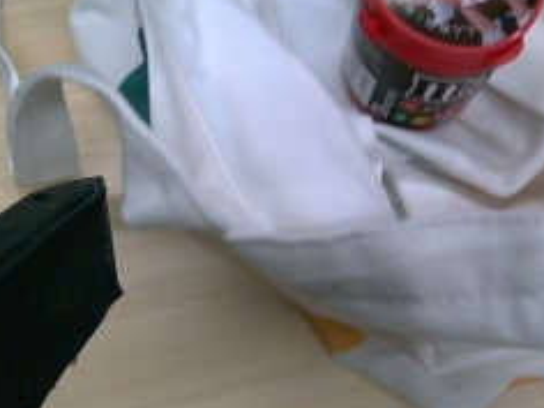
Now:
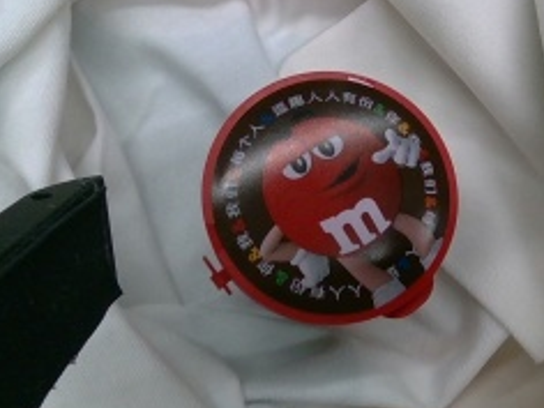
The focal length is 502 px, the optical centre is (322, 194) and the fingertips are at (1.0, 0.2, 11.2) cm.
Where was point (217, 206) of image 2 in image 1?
out of view
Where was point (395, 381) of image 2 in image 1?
[478, 162]
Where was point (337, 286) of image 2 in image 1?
[458, 27]
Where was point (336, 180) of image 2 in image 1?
out of view
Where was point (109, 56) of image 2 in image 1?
out of view
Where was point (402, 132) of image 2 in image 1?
out of view
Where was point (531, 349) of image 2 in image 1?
out of view
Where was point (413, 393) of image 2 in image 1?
[491, 175]
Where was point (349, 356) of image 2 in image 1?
[446, 132]
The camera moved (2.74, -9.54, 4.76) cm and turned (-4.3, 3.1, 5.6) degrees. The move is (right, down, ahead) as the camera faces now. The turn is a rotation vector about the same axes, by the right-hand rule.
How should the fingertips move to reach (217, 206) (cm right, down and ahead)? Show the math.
Same point in image 1: out of view, so can't triangulate
Estimated depth ≈ 12.0 cm
Right of the camera = (x - centre x) * depth / focal length = (217 - 322) * 12.0 / 502 = -2.5 cm
Down from the camera = (y - centre y) * depth / focal length = (206 - 194) * 12.0 / 502 = 0.3 cm
From the fingertips = (right, down, depth) - fingertips = (-2.5, 0.3, 12.0) - (1.0, 0.2, 11.2) = (-3.5, 0.1, 0.8) cm
Is that point where the fingertips would close? maybe
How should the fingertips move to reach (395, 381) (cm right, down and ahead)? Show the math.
Same point in image 1: (478, 162)
Lens distortion: small
Without the rotation = (478, 162) rotated by (4.3, -3.1, -5.6) degrees = (444, 111)
Parallax in y = 111 - 381 = -270 px
Pixels from centre = 111 - 194 = -83 px
Depth = (focal length * move down - pixels from centre * move ahead) / parallax = (502 * (-9.54) - (-83) * 4.76) / (-270) = (-4789.08 - (-395.08)) / (-270) = -4394 / (-270) = 16.3 cm
Right of the camera = (x - centre x) * depth / focal length = (395 - 322) * 16.3 / 502 = 2.4 cm
Down from the camera = (y - centre y) * depth / focal length = (381 - 194) * 16.3 / 502 = 6.1 cm
From the fingertips = (right, down, depth) - fingertips = (2.4, 6.1, 16.3) - (1.0, 0.2, 11.2) = (1.4, 5.9, 5.1) cm
Is that point where the fingertips would close? no
